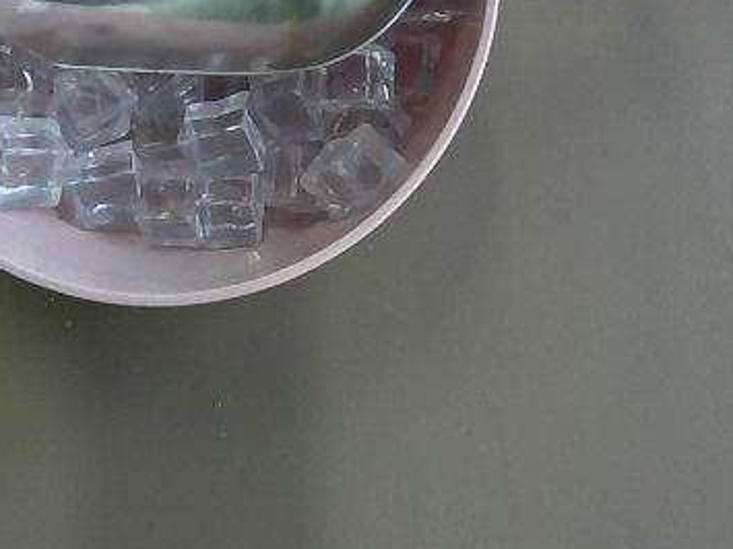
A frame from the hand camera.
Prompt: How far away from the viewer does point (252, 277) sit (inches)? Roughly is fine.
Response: 11 inches, roughly.

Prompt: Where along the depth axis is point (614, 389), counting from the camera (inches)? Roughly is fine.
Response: Depth: 14 inches.

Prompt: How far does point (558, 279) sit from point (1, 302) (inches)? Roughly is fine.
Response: 9 inches or so.

